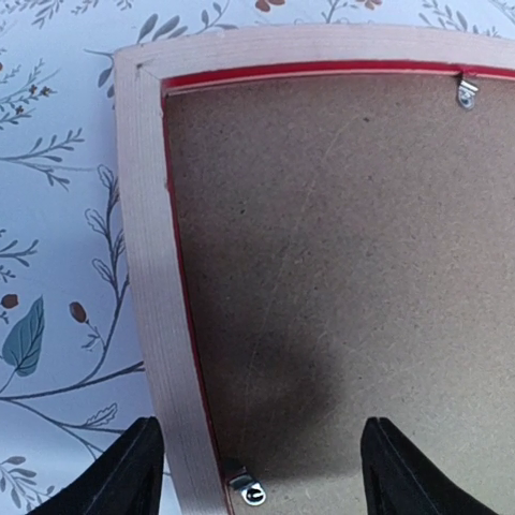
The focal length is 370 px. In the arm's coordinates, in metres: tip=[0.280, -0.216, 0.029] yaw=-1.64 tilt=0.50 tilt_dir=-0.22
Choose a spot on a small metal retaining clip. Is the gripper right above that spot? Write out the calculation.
Small metal retaining clip: pixel (469, 88)
Going straight down, the gripper lands at: (258, 409)
Offset right in the image: about 0.086 m
Offset up in the image: about 0.119 m
Image right, in the arm's axes = (cos(yaw), sin(yaw)) = (cos(-1.64), sin(-1.64)) = (-0.069, -0.998)
Image up, in the arm's axes = (-sin(yaw), cos(yaw)) = (0.998, -0.069)
Move = offset right * image right + offset up * image up = 0.086 * (-0.069, -0.998) + 0.119 * (0.998, -0.069) = (0.113, -0.094) m
New position = tip + move = (0.280, -0.216) + (0.113, -0.094) = (0.393, -0.310) m
Distance to move = sqrt(0.113^2 + (-0.094)^2) = 0.147 m
Lined up (within 0.02 m)? 0.147 >= 0.02, so no
